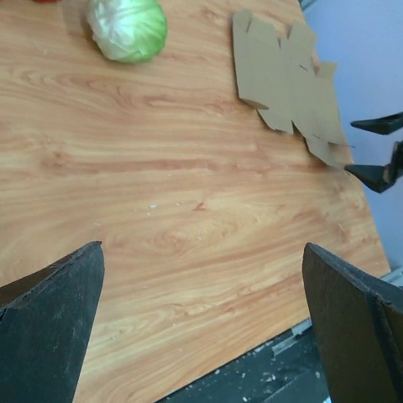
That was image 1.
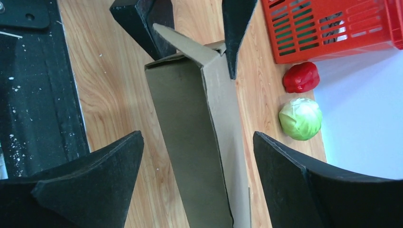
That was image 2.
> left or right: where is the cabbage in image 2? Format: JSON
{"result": "right"}
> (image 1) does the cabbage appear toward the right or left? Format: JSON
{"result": "left"}
